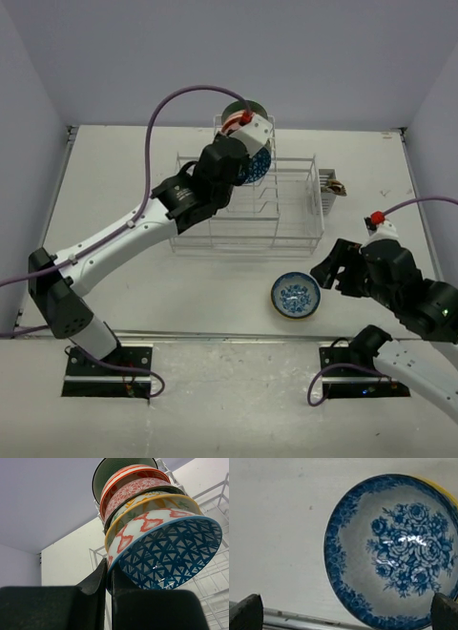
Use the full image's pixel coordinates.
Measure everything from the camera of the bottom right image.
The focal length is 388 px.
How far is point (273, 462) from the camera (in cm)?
41.3
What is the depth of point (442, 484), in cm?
33.5
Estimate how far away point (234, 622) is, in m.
0.11
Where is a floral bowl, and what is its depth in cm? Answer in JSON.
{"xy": [401, 550], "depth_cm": 32.5}
